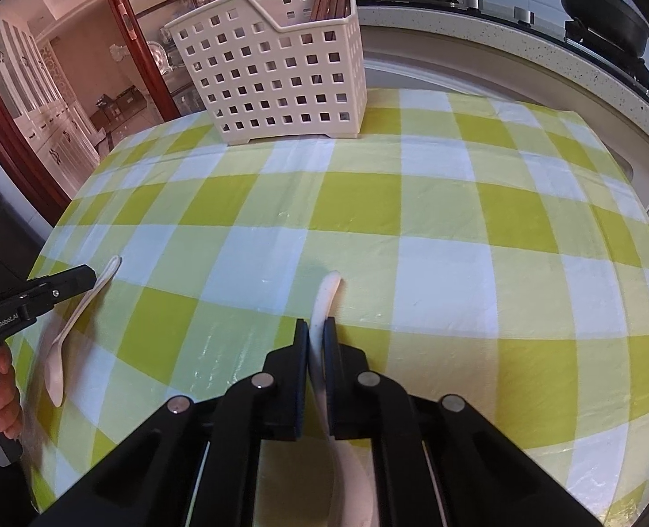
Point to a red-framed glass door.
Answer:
(131, 36)

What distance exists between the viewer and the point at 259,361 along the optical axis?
12.9 centimetres

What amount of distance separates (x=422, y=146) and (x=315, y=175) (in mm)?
94

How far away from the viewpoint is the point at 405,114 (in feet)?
0.77

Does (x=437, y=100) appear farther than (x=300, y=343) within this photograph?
Yes

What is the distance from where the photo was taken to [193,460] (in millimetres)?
55

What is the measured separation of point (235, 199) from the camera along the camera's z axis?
0.657 feet

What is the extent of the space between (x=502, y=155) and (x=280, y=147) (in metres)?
0.20

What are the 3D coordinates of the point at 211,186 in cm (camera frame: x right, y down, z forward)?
(-9.8, -6.7, 21.8)

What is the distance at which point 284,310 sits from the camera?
0.14 meters

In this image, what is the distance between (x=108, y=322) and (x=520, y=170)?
348 mm

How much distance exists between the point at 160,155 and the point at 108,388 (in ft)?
0.93

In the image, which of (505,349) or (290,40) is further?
(290,40)

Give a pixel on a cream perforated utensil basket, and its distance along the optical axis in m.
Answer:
[282,67], 0.169 m

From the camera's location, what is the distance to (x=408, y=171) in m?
0.19

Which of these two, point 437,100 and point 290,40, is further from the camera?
point 437,100

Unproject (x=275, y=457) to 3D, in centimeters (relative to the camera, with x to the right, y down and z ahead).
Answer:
(-2.2, 9.0, 10.1)

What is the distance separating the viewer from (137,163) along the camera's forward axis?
296mm

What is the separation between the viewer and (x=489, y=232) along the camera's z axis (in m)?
0.15
